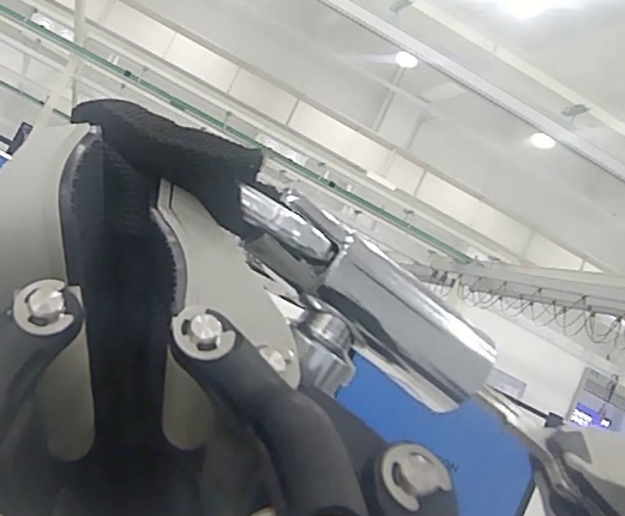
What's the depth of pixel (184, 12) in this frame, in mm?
5294 millimeters

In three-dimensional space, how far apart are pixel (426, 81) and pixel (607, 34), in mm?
1446 millimeters

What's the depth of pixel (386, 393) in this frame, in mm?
3778 millimeters

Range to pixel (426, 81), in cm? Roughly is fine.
588 centimeters

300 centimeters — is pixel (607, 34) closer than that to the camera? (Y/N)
N

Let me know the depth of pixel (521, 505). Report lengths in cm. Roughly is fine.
418 centimeters

